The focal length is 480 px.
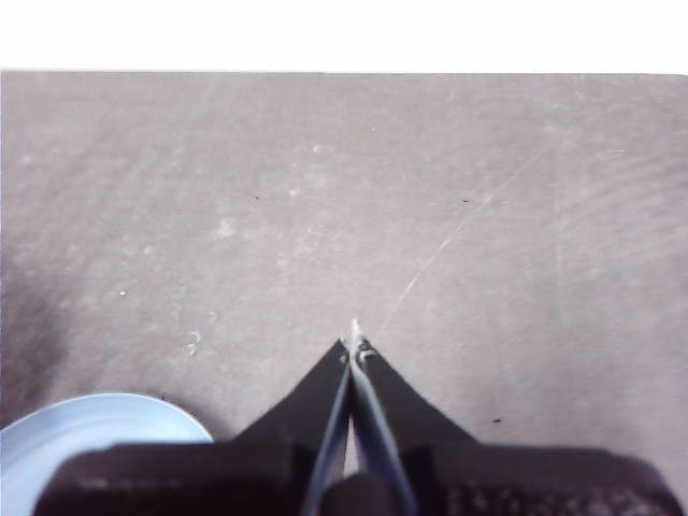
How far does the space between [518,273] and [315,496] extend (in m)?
0.398

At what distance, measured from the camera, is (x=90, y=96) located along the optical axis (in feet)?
2.184

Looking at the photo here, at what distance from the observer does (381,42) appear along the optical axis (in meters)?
0.679

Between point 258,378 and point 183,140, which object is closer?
point 258,378

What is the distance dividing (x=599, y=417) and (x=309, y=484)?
342mm

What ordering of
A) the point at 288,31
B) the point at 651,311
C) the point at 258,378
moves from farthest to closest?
the point at 288,31 > the point at 651,311 > the point at 258,378

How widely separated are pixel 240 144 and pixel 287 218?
14.8cm

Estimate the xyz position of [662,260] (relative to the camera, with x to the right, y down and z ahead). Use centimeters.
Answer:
(28.6, 0.4, 45.0)

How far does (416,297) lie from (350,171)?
0.189 metres

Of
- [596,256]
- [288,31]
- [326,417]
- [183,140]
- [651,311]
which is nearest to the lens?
[326,417]

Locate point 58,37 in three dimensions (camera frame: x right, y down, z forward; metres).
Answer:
(-0.422, -0.315, 0.695)

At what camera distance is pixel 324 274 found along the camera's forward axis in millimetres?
442

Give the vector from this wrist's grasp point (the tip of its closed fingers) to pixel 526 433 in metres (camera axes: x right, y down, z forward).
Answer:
(0.122, 0.098, 0.207)

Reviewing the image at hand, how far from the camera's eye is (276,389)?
366 mm

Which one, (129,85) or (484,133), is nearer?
(484,133)

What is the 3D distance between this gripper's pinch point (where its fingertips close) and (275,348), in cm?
26.8

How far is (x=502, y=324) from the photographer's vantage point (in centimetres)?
40.4

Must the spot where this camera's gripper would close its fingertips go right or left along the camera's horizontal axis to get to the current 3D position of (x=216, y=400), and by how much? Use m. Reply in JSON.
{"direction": "left", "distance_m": 0.101}

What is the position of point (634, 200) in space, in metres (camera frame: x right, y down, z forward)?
(0.294, -0.058, 0.508)

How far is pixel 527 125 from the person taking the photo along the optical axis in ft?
1.988

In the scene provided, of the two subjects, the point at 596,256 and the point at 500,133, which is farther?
the point at 500,133

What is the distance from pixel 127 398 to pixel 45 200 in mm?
292

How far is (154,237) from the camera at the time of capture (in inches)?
18.82

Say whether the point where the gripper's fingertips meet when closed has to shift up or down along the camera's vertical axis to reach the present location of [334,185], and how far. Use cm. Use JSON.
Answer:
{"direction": "up", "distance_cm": 10.4}

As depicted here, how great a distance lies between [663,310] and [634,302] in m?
0.023

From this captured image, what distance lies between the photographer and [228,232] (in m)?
0.480

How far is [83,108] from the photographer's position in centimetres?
64.4
